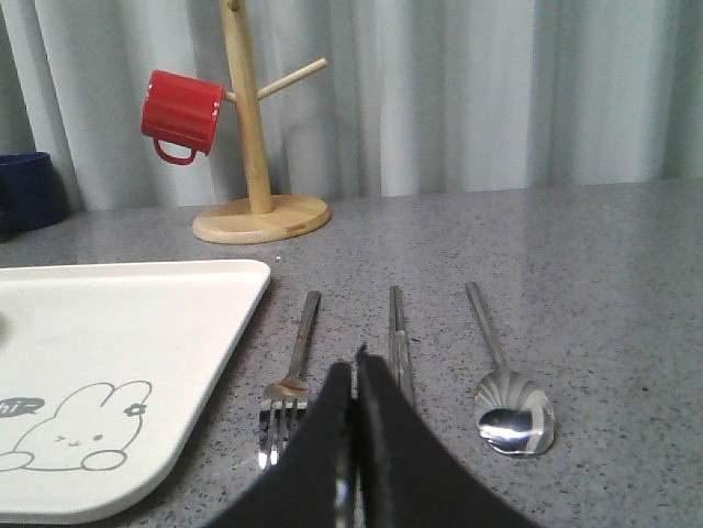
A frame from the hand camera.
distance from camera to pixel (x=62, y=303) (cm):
42.9
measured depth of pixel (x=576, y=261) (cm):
44.2
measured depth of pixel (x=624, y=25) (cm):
59.0
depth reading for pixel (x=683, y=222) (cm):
50.8
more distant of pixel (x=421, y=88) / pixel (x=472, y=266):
pixel (x=421, y=88)
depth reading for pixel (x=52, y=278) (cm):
47.2
